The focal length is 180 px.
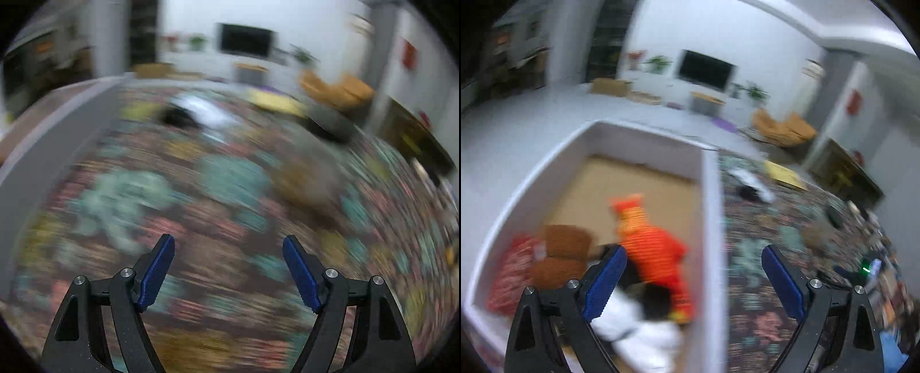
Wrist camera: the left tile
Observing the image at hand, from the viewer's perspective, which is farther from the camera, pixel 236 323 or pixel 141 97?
pixel 141 97

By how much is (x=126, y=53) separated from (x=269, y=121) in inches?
137.61

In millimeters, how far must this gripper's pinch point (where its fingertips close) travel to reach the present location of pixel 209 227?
67

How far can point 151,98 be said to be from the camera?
1.355 feet

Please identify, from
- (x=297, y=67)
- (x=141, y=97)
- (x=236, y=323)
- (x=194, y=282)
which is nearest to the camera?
(x=236, y=323)

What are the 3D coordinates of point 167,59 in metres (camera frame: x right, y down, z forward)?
(-0.987, -2.174, 2.252)

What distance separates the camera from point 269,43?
1.909 metres

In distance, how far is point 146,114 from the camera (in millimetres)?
352

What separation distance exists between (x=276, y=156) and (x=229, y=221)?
15.5 cm

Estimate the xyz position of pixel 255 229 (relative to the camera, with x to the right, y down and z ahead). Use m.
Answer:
(0.032, 0.045, 0.197)

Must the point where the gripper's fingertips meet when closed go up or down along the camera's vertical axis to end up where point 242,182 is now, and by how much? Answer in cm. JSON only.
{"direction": "up", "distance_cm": 4.7}

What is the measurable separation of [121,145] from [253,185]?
0.238 metres

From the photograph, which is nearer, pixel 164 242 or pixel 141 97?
pixel 164 242

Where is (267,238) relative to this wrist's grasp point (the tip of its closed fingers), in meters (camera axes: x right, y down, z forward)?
(0.044, 0.018, 0.062)

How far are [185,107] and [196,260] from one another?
0.332 meters

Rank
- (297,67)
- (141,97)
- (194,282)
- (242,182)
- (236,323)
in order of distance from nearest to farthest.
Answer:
(236,323)
(194,282)
(242,182)
(141,97)
(297,67)

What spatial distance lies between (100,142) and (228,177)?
25.9 centimetres

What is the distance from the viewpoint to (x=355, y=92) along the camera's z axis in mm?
1451

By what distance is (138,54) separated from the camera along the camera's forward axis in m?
2.157

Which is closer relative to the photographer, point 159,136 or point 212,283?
point 212,283

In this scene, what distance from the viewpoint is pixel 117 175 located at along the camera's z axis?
22.3 cm

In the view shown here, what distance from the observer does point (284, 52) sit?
1971 millimetres

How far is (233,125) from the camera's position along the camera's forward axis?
0.342m

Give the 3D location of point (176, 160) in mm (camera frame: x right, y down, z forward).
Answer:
(-76, -45, 257)

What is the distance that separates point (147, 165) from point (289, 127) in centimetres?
31.7

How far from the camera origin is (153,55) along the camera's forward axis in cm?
218.7

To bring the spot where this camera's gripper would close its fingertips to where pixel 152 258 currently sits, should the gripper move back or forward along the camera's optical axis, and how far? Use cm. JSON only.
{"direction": "back", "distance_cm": 4.9}
